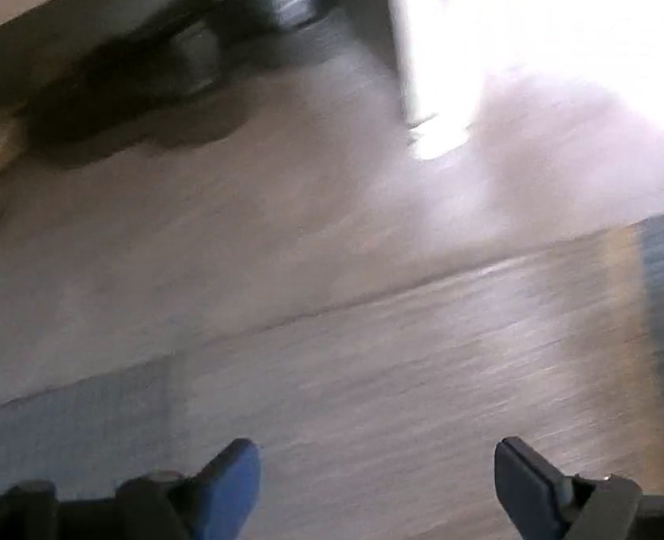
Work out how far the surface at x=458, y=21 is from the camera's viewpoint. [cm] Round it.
~37 centimeters.
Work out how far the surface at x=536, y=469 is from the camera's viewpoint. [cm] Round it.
~10 centimeters.
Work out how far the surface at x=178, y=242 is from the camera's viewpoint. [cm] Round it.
~36 centimeters.
